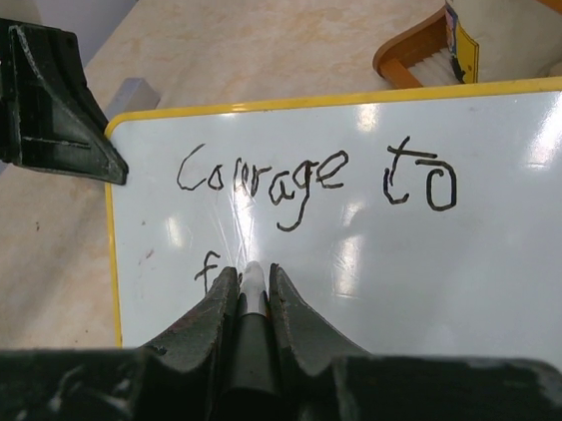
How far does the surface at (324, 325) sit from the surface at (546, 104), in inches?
roughly 6.0 in
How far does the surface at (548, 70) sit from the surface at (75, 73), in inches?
roughly 14.8 in
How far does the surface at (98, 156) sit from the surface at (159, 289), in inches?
roughly 4.3 in
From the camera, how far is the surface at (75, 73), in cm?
The surface at (75, 73) sits about 29.6 cm away.
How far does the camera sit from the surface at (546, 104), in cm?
Maybe 17.5 cm.
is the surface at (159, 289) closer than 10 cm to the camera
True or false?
False.
